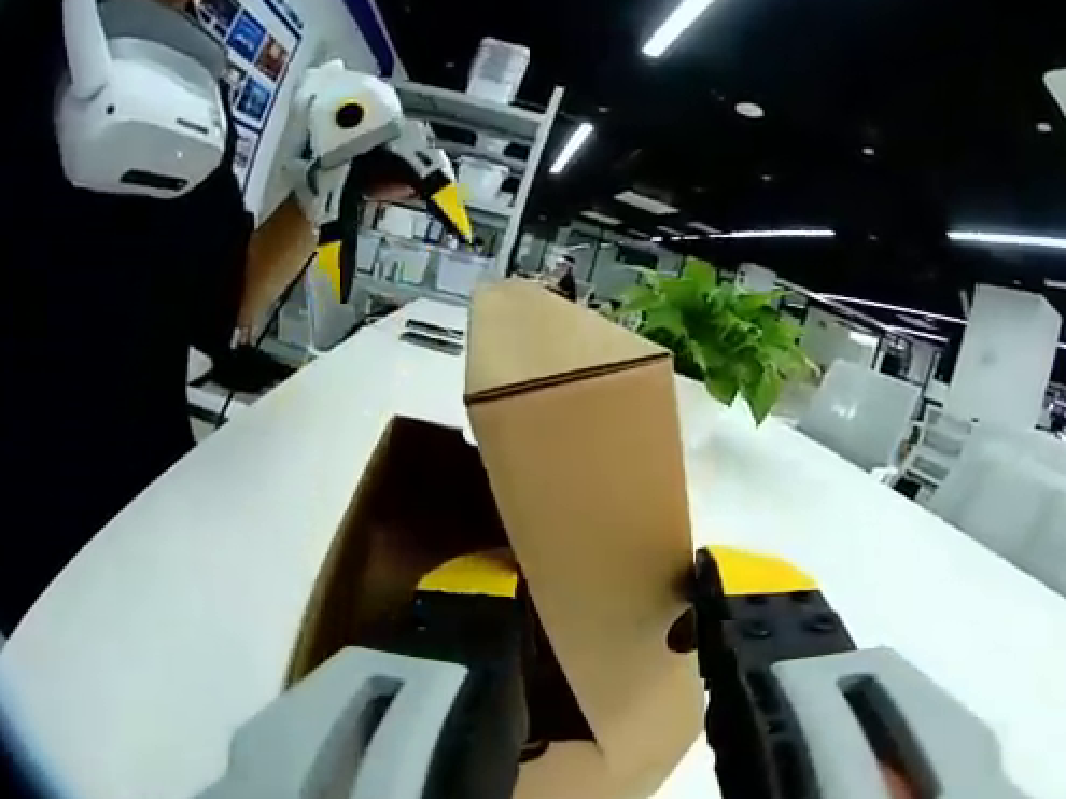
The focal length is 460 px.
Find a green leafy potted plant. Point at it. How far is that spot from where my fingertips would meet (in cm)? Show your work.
Where the fingertips would meet: pixel (636, 531), depth ≈ 12.8 cm
Green leafy potted plant: pixel (728, 337), depth ≈ 72.5 cm
Ahead = object depth − fingertip depth = 72.5 − 12.8 = 59.7 cm
Right of the fingertips ≈ 20.2 cm
Down from the fingertips ≈ -7.1 cm
Total distance = √(ahead² + right² + down²) = √(59.7² + 20.2² + (-7.1)²) = 63.4 cm
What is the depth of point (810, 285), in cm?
529.5
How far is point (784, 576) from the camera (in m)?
0.086
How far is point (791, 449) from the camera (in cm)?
99.4
